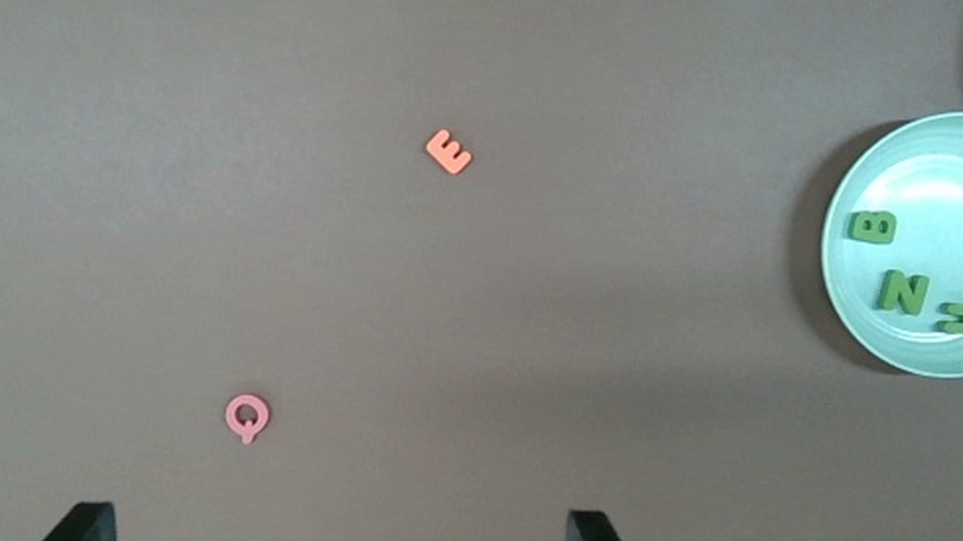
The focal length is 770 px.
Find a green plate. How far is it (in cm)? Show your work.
Pixel: (920, 219)
Endpoints: (917, 122), (917, 372)
Apparent size = 372 − 122 = 250 px
True size ≈ 18.7 cm
Distance = focal length × true size ÷ apparent size = 770 × 18.7 ÷ 250 = 57.6 cm
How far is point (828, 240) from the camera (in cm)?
56.6
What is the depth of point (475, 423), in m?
0.601
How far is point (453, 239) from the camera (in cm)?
59.1
